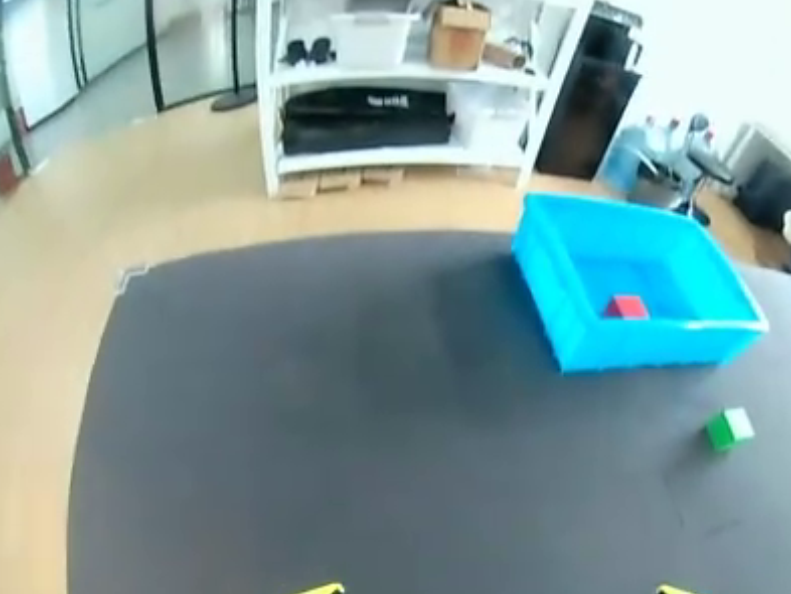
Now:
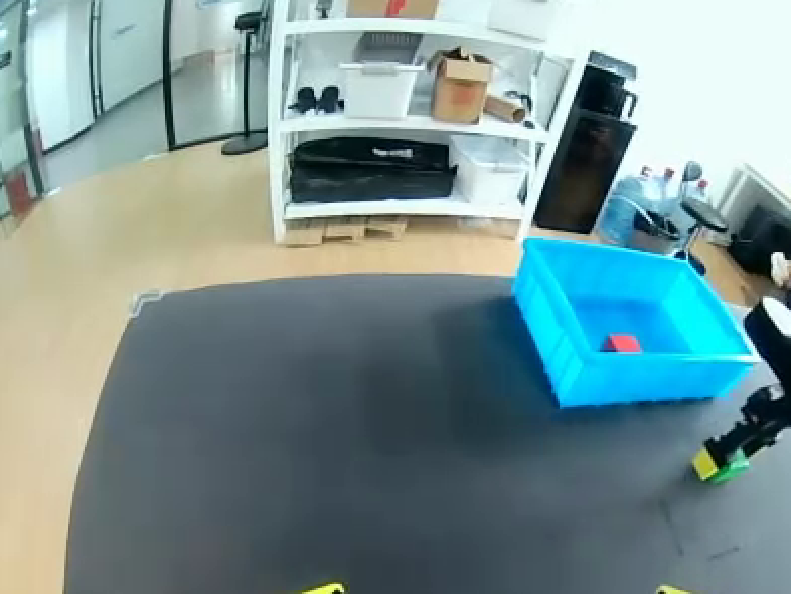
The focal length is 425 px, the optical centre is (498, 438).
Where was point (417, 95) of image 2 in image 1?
[412, 43]
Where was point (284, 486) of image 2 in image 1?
[282, 464]
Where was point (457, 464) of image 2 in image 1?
[458, 435]
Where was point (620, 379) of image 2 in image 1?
[625, 345]
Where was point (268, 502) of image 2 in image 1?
[266, 482]
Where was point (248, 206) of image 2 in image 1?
[239, 161]
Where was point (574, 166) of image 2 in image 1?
[576, 113]
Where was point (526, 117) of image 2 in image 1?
[526, 64]
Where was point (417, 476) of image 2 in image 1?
[417, 449]
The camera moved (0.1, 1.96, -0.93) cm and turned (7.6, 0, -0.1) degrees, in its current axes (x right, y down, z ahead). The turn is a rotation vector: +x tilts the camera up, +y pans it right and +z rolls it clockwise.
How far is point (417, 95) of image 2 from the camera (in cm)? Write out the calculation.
Same point in image 1: (412, 43)
Lens distortion: too large to triangulate
Depth ≈ 124.7 cm
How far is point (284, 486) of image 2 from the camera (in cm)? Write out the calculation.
Same point in image 1: (282, 464)
Lens distortion: too large to triangulate
Depth ≈ 27.5 cm
